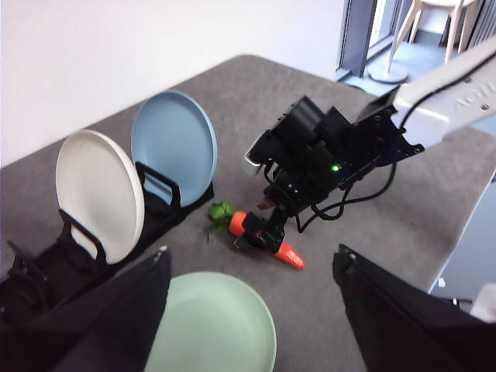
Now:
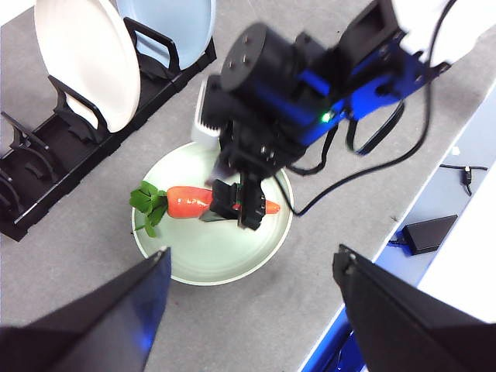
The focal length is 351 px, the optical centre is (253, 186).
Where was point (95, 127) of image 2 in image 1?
[94, 258]
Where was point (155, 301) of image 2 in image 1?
on the gripper
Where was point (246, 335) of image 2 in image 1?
out of view
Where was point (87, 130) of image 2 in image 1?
[86, 261]
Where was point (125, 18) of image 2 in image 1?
[137, 162]
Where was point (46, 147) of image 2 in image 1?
[43, 276]
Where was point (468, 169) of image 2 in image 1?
[455, 304]
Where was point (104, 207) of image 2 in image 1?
hidden
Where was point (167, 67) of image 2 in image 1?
[168, 204]
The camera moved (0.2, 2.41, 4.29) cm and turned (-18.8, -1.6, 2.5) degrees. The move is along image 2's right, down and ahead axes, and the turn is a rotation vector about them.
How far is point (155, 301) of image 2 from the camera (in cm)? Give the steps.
In image 1: it moves with the camera, so can't triangulate
Depth by eye ≈ 11.2 cm
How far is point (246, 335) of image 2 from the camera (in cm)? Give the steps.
In image 1: out of view, so can't triangulate
Depth by eye ≈ 38.5 cm
